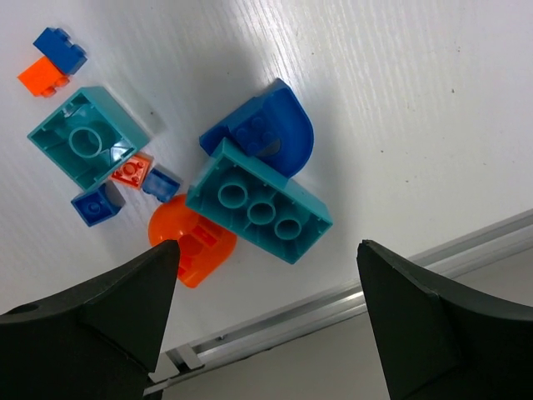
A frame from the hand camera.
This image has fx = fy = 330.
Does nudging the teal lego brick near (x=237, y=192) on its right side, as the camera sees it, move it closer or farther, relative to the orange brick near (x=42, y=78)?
Closer
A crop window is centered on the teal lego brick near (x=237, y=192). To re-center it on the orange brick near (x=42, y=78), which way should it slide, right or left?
Left
